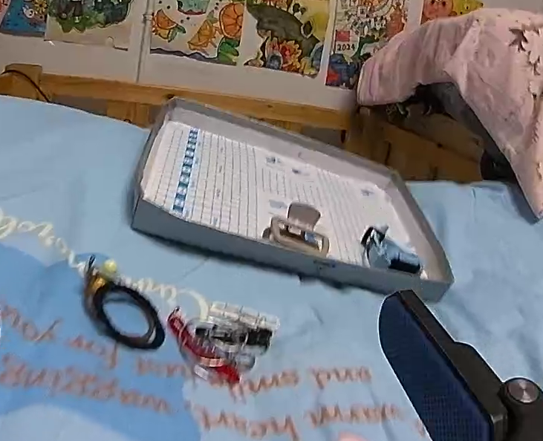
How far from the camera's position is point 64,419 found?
0.198 m

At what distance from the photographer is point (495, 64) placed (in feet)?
2.567

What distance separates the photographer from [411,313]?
0.104m

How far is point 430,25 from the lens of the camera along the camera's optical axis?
3.274 feet

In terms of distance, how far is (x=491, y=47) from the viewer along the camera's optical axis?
2.602 ft

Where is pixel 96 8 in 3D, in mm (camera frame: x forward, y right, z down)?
(1124, -483, -596)

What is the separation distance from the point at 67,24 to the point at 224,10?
45.8 cm

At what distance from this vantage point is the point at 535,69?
71.4cm

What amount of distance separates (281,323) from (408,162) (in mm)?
964

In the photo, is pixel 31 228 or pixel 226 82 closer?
pixel 31 228

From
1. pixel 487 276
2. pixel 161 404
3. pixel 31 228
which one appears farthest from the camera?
pixel 487 276

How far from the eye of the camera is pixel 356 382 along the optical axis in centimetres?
30.8

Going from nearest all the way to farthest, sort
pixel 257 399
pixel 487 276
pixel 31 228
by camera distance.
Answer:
pixel 257 399, pixel 31 228, pixel 487 276

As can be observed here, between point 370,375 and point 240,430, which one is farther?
point 370,375

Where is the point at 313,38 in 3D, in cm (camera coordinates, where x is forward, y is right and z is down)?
(130.3, 13.8, -54.1)

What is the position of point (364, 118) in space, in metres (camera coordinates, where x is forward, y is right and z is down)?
(1.365, 0.290, -0.304)

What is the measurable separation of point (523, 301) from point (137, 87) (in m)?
1.114

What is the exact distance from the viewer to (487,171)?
0.864m

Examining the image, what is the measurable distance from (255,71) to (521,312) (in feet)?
3.526

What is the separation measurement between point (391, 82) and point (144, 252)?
3.200 ft

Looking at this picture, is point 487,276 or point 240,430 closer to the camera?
point 240,430

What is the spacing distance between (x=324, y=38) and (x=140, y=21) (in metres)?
0.556

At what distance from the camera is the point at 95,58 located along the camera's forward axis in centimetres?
118.0
